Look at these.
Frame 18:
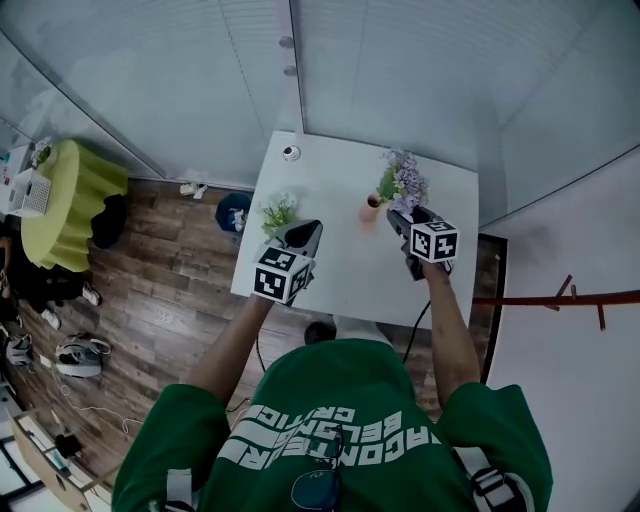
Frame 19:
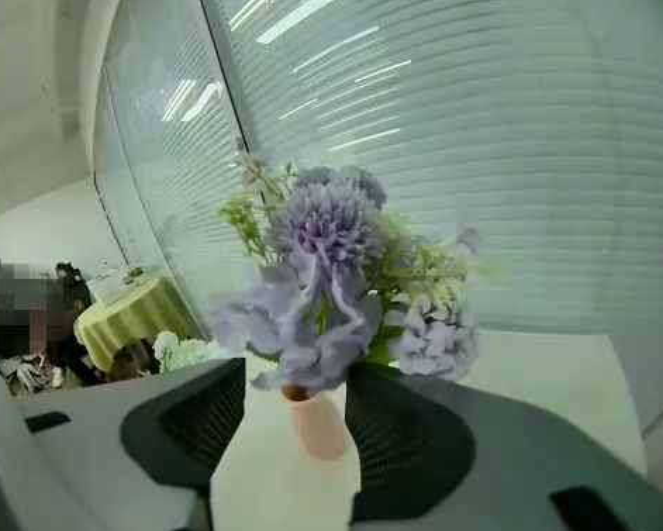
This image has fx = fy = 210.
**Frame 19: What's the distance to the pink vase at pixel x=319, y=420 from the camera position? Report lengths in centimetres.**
18.7

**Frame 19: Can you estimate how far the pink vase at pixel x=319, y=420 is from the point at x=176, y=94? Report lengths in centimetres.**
88.2

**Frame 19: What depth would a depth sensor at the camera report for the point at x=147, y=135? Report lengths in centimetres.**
63.4

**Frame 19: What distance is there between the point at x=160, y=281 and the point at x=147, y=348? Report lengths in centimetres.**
68.9

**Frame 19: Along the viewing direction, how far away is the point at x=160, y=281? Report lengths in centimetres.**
134.7

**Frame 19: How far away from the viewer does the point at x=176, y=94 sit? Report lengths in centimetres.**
44.5

